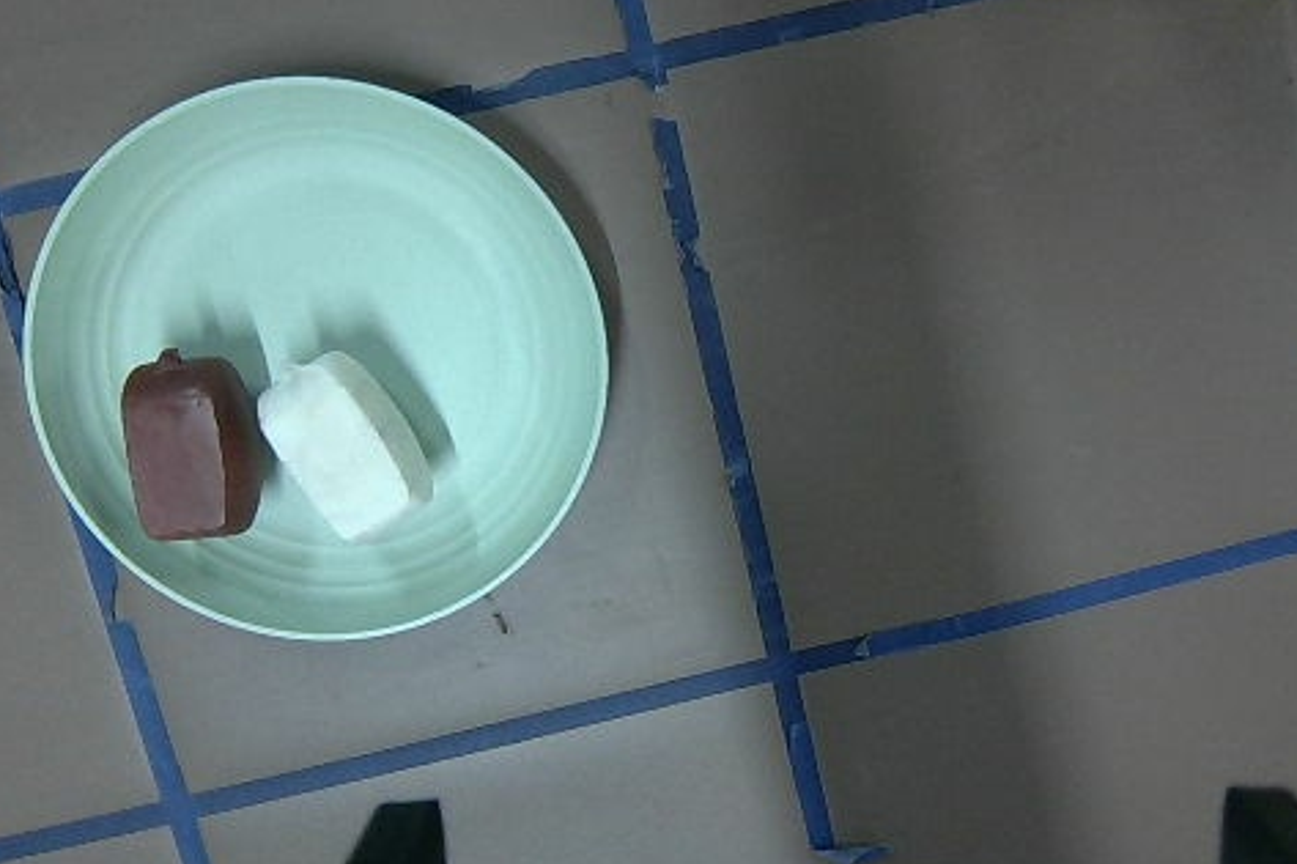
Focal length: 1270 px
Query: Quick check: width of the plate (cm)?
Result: Roughly 20 cm.
